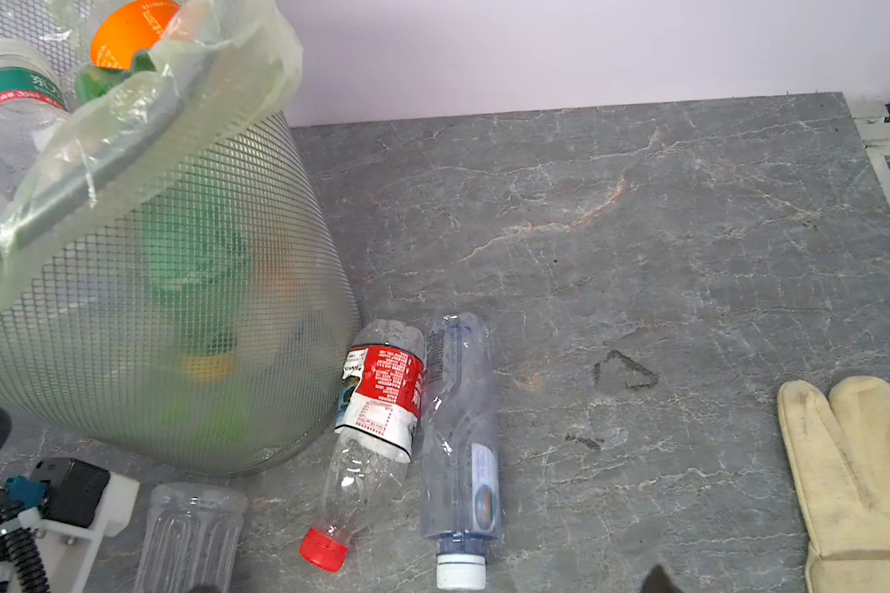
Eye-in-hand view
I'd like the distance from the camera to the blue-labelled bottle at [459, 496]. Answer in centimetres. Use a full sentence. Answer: The camera sees the blue-labelled bottle at [459, 496] at a depth of 32.4 cm.
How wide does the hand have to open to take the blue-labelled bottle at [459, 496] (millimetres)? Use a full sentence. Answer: The blue-labelled bottle at [459, 496] is approximately 54 mm in width.
